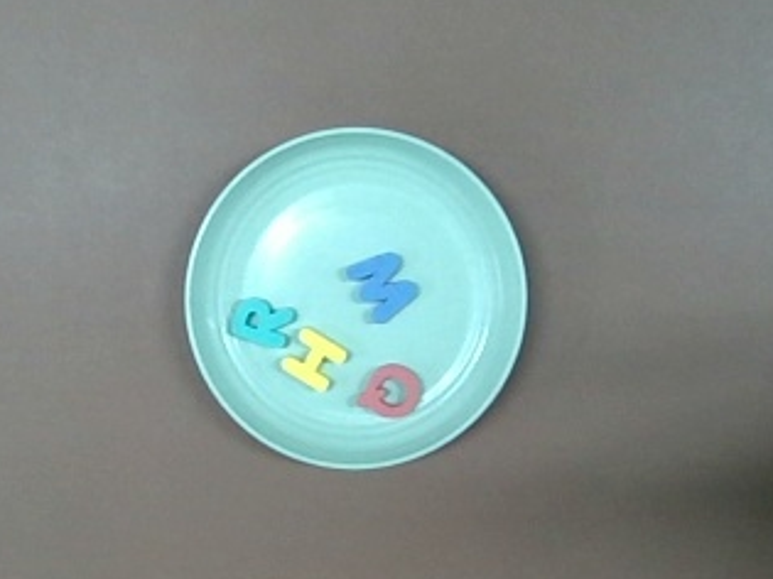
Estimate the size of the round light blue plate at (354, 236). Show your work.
Actual size ≈ 20.0 cm
Edges: (185, 298), (526, 298)
Apparent size = 526 − 185 = 341 px
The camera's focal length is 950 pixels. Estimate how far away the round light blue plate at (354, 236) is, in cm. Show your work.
Depth = focal length × actual size / apparent size = 950 × 20.0 / 341 = 55.7 cm
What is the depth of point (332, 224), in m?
0.570
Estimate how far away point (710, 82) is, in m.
0.544
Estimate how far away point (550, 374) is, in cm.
58.1
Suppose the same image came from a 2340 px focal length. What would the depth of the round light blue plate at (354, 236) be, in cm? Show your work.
Depth = focal length × actual size / apparent size = 2340 × 20.0 / 341 = 137.2 cm
